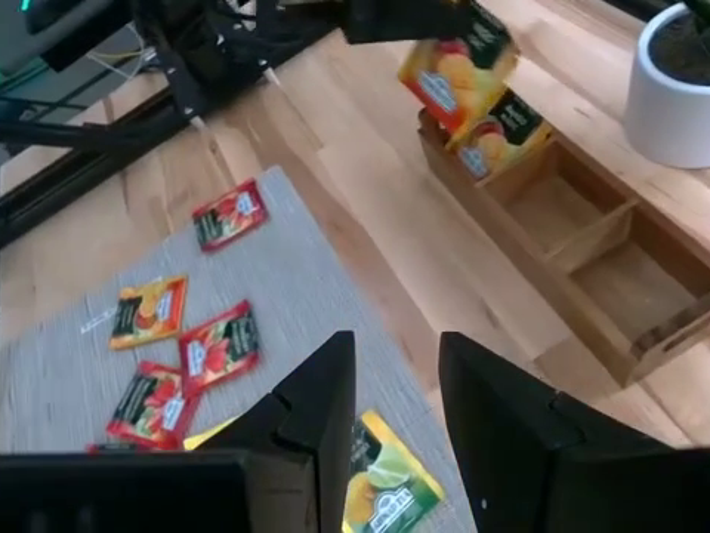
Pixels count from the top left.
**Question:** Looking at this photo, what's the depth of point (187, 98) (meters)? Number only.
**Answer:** 0.588

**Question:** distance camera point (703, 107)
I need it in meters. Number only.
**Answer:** 0.304

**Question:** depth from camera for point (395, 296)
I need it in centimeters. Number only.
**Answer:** 38.4

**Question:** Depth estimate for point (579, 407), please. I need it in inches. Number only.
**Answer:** 2.7

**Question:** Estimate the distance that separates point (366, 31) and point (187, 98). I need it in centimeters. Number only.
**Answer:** 35.5

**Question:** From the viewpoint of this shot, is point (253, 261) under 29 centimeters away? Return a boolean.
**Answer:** false

